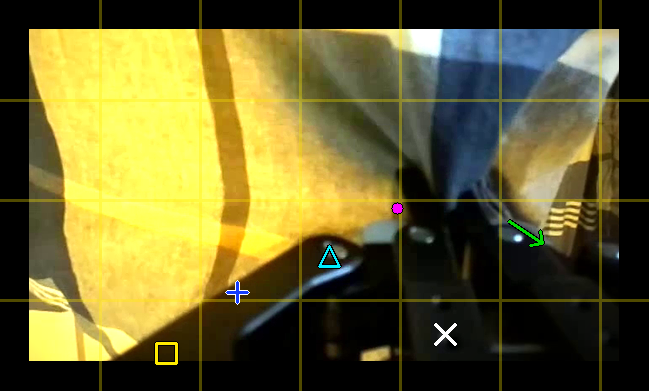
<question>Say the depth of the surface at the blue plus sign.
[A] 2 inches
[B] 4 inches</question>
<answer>B</answer>
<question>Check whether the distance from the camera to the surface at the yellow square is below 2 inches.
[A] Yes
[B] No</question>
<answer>B</answer>
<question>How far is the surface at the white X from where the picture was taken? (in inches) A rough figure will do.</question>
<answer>4 inches.</answer>
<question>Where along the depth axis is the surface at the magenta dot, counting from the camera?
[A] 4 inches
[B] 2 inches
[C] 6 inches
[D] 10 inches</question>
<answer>C</answer>
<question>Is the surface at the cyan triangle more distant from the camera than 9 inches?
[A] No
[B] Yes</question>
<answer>A</answer>
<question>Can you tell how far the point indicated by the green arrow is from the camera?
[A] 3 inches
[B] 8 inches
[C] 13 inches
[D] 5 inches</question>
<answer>D</answer>
